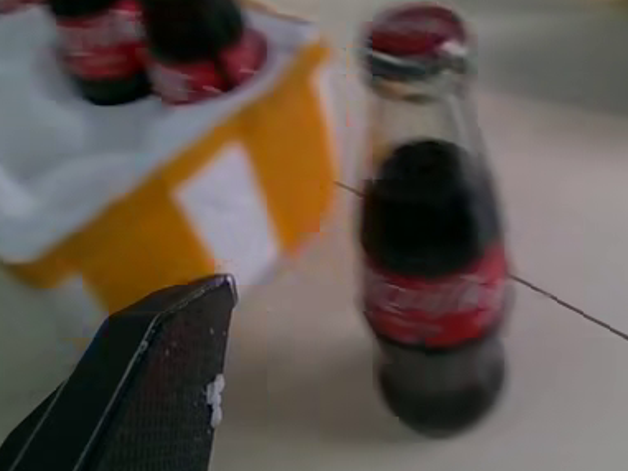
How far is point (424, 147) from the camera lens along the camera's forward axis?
0.611ft

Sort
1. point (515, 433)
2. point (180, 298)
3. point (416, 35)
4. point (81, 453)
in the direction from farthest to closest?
point (515, 433) > point (416, 35) > point (180, 298) > point (81, 453)

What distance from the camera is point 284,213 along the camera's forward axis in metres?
0.317

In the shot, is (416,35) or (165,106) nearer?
(416,35)

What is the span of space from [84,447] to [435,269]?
153mm

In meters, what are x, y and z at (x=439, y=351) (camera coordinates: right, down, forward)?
(0.044, 0.040, 0.222)

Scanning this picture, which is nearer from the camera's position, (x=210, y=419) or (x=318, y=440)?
(x=210, y=419)

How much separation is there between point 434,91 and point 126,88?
18.1 centimetres

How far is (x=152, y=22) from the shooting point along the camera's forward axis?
0.270 meters

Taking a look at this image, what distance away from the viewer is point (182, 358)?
80 mm

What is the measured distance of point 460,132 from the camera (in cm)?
18.8

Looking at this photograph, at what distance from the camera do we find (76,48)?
30.4 cm

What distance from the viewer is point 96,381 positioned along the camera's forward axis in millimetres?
68

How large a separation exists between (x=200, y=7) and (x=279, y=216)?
0.326 ft

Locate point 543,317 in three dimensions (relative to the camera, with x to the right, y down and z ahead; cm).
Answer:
(10.4, 3.7, 28.6)

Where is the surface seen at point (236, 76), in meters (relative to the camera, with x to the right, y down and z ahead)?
(-0.032, -0.067, 0.281)

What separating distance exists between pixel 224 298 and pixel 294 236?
233 millimetres

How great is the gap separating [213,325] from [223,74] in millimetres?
204

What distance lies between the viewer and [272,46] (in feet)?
0.968

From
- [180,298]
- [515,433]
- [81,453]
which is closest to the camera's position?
[81,453]

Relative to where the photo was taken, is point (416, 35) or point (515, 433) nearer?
point (416, 35)

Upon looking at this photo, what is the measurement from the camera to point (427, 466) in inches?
9.85

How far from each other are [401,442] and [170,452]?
0.660 ft
